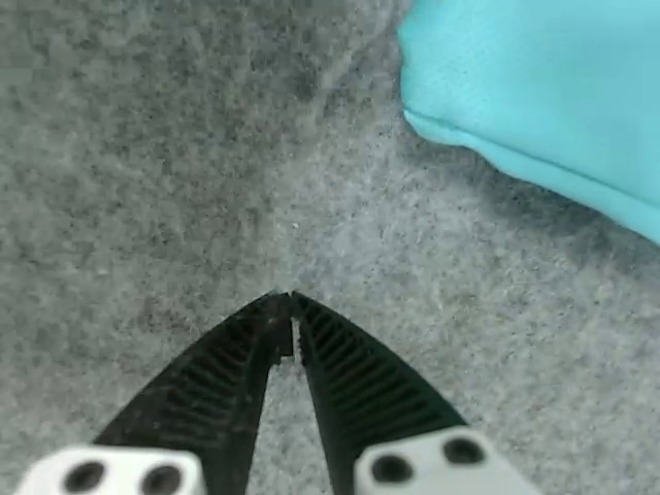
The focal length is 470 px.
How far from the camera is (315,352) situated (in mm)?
108

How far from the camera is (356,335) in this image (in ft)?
0.365

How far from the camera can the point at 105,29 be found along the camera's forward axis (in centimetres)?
11.2

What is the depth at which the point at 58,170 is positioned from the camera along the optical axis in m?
0.117

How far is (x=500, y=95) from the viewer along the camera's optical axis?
0.102m

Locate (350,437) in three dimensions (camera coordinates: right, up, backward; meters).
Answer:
(0.005, -0.035, -0.084)

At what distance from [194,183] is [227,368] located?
0.162ft

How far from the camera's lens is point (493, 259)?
13.6 centimetres

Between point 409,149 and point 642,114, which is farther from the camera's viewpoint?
point 409,149

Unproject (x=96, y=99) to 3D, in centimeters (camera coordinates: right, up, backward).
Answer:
(-5.6, 3.5, -11.5)

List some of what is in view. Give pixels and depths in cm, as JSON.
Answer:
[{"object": "teal shirt", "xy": [547, 87], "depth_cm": 10.2}]

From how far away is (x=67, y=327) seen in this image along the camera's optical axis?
125 millimetres

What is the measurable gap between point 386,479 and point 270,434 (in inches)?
2.80

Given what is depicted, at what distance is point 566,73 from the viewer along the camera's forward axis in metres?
0.101

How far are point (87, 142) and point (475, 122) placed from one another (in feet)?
0.306

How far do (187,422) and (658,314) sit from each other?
144 millimetres

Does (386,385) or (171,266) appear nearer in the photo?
(386,385)

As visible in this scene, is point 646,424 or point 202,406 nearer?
point 202,406
